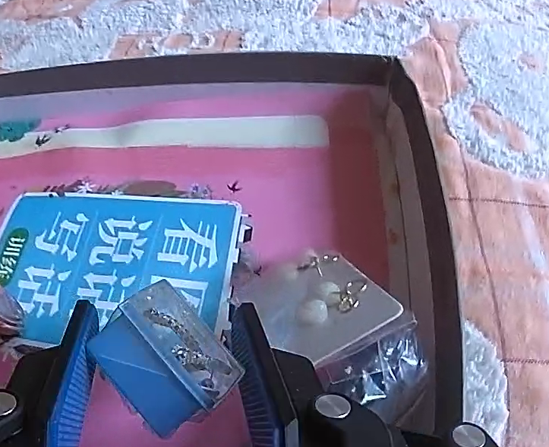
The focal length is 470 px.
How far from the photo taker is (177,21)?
0.35m

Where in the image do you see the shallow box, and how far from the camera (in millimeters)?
(411, 174), 202 millimeters

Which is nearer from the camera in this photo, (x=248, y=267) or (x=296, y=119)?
(x=248, y=267)

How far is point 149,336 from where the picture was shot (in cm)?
10.9

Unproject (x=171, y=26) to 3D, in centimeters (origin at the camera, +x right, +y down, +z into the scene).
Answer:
(-7.8, -15.9, 34.6)

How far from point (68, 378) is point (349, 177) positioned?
0.17 meters

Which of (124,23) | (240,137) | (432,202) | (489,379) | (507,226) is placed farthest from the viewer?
(124,23)

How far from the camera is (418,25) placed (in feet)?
1.08

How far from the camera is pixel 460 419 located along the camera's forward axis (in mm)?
117

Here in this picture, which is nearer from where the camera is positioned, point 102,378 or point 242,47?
point 102,378

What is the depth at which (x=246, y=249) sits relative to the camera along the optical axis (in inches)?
7.91

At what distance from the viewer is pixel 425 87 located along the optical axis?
0.27 metres

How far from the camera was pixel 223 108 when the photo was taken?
257 millimetres

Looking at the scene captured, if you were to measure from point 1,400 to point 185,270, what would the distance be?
12.8cm

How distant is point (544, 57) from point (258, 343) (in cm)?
32.9

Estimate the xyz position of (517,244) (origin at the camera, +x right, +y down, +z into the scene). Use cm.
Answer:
(11.3, 1.0, 19.3)

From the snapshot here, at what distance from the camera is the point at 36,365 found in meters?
0.08

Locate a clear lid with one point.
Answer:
(165, 364)

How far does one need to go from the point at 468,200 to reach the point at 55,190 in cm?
20.9
